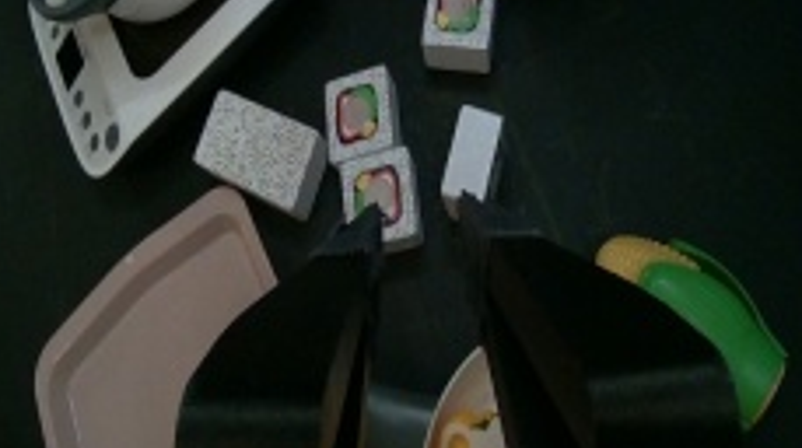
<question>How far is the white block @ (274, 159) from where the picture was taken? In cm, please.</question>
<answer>About 30.5 cm.</answer>
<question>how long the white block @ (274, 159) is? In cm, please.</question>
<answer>Around 7.4 cm long.</answer>
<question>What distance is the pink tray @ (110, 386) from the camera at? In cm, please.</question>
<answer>Estimated at 31.3 cm.</answer>
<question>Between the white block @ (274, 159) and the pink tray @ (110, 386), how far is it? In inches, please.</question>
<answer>Close to 5.4 in.</answer>
